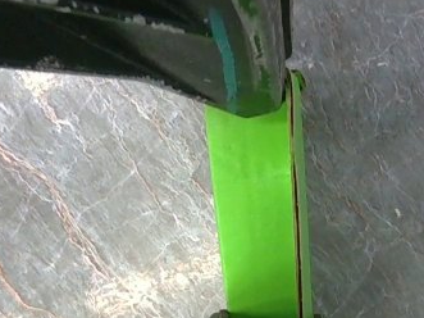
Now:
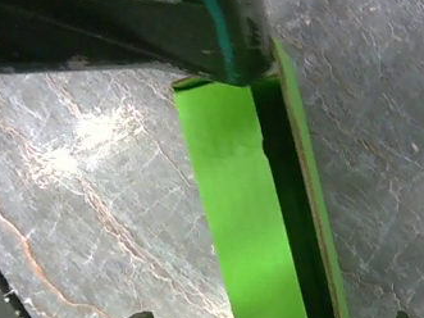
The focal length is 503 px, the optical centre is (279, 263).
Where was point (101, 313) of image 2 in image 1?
out of view
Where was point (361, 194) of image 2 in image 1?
[336, 249]
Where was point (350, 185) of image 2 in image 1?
[326, 238]
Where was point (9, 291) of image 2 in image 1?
out of view
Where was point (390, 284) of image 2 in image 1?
out of view
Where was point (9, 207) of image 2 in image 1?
out of view
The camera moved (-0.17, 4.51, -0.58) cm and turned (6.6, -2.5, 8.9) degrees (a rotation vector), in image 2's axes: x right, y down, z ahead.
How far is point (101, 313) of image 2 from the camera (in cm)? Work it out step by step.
In image 1: out of view, so can't triangulate
Depth ≈ 24.1 cm
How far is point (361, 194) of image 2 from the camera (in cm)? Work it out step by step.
In image 1: (336, 249)
Lens distortion: small
With the camera's turn undone = (336, 249) rotated by (-6.6, 2.5, -8.9) degrees = (360, 296)
Parallax in y = 296 - 194 = 102 px
Pixels from centre = 296 - 263 = 33 px
Depth = (focal length × move down - pixels from centre × move ahead) / parallax = (503 × 4.51 - 33 × (-0.58)) / 102 = (2268.53 - (-19.14)) / 102 = 2287.67 / 102 = 22.4 cm
